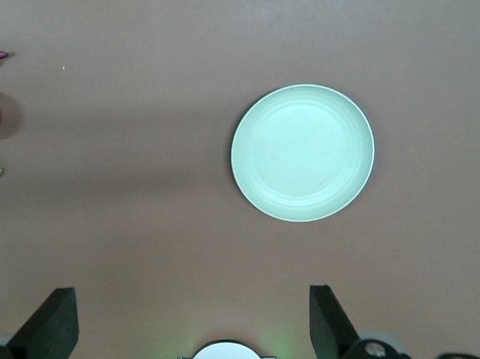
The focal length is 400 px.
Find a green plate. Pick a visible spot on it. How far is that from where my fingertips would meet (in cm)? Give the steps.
Where the fingertips would meet: at (193, 293), depth ≈ 16.4 cm
Green plate: at (302, 153), depth ≈ 64.0 cm
Ahead = object depth - fingertip depth = 64.0 - 16.4 = 47.6 cm
Right of the fingertips ≈ 14.5 cm
Down from the fingertips ≈ -5.5 cm
Distance = √(ahead² + right² + down²) = √(47.6² + 14.5² + (-5.5)²) = 50.1 cm
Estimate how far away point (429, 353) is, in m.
0.737
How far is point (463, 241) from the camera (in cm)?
67.7
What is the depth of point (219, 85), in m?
0.622
